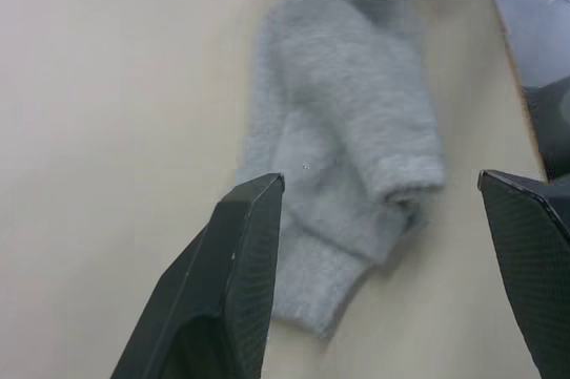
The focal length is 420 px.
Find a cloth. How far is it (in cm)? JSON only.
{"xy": [344, 123], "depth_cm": 15.6}
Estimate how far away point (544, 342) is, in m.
0.070
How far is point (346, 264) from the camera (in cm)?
15.4
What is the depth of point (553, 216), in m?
0.068
